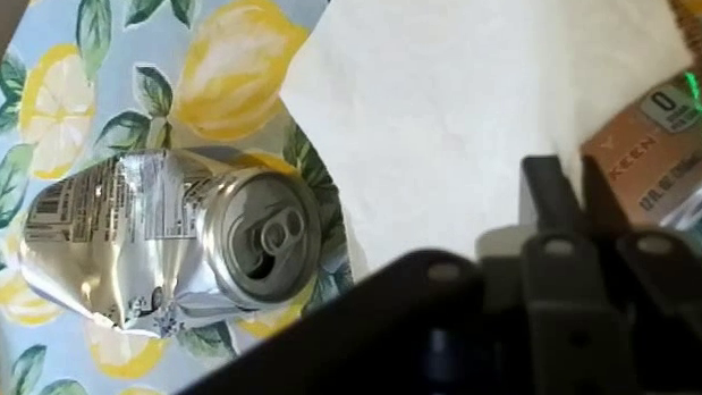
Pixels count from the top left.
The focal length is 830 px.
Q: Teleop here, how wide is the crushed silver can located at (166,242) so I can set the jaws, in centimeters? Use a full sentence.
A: The width across the crushed silver can located at (166,242) works out to 7.9 cm.
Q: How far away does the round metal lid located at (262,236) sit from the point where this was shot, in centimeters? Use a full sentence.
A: From where the picture was taken, the round metal lid located at (262,236) is about 33.0 cm away.
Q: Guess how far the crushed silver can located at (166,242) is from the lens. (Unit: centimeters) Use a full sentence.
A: The crushed silver can located at (166,242) sits 35.9 cm from the camera.
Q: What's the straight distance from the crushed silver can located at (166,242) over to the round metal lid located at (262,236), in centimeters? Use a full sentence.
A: The straight-line distance between the crushed silver can located at (166,242) and the round metal lid located at (262,236) is 5.6 cm.
